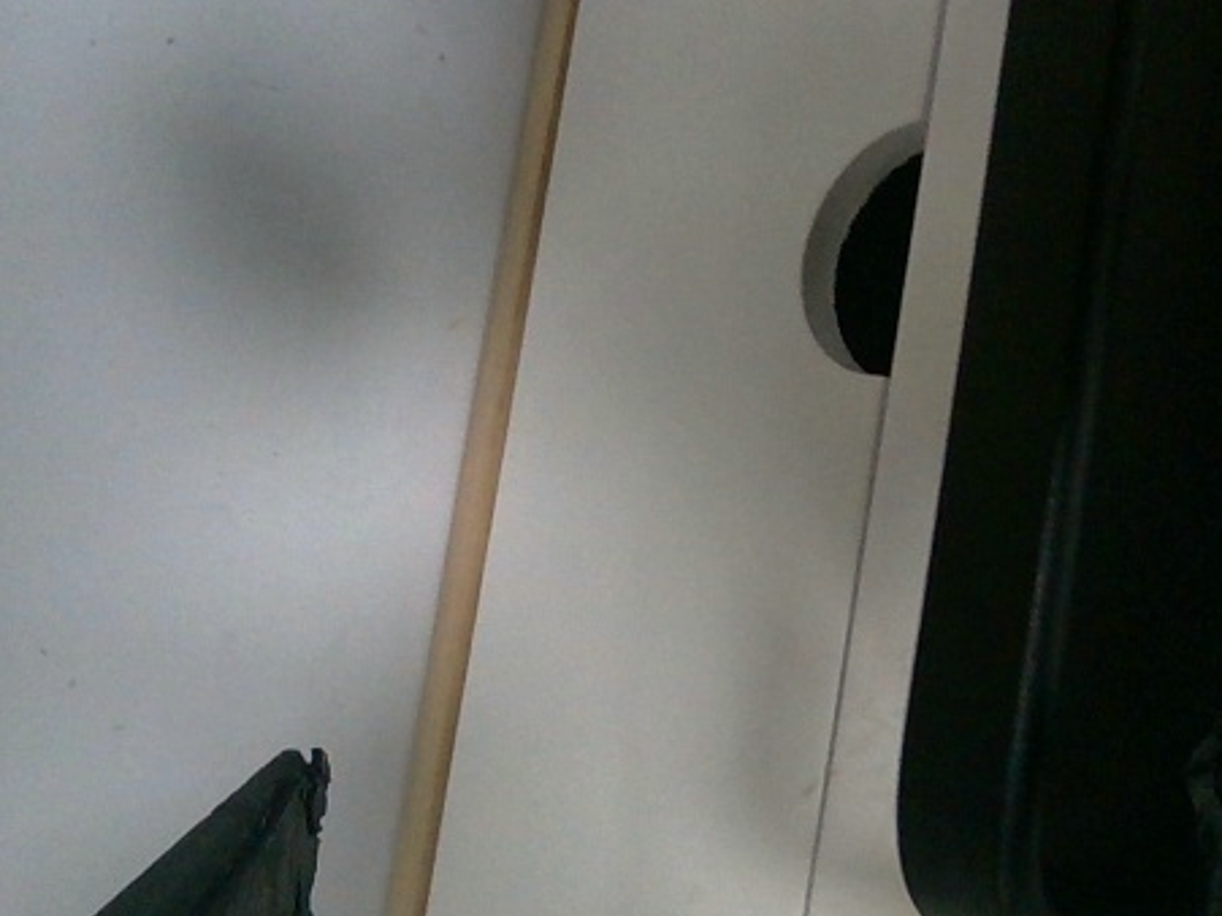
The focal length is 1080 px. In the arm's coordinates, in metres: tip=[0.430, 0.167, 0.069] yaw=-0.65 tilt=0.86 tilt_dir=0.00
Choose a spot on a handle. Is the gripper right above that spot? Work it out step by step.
Handle: at (1114, 391)
Spot straight below the gripper: (137, 592)
Offset right in the image: about 0.030 m
Offset up in the image: about 0.034 m
Image right, in the arm's axes = (cos(yaw), sin(yaw)) = (cos(-0.65), sin(-0.65)) = (0.796, -0.605)
Image up, in the arm's axes = (-sin(yaw), cos(yaw)) = (0.605, 0.796)
Move = offset right * image right + offset up * image up = 0.030 * (0.796, -0.605) + 0.034 * (0.605, 0.796) = (0.044, 0.009) m
Target = tip + move = (0.430, 0.167) + (0.044, 0.009) = (0.474, 0.176) m
Distance to move = sqrt(0.044^2 + 0.009^2) = 0.045 m
Lined up (within 0.02 m)? 0.045 >= 0.02, so no
